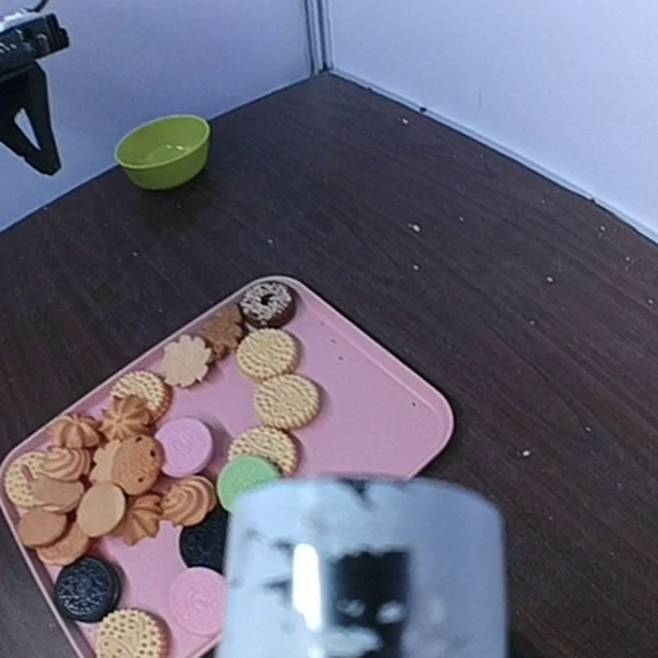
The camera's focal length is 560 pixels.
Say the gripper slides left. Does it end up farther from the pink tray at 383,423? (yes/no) Yes
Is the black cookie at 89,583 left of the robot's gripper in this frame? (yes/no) Yes
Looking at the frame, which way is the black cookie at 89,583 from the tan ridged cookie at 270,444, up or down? Down
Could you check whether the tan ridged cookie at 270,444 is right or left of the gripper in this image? Left
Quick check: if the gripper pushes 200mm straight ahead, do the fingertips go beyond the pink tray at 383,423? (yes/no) No
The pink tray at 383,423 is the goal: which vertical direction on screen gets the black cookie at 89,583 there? Up
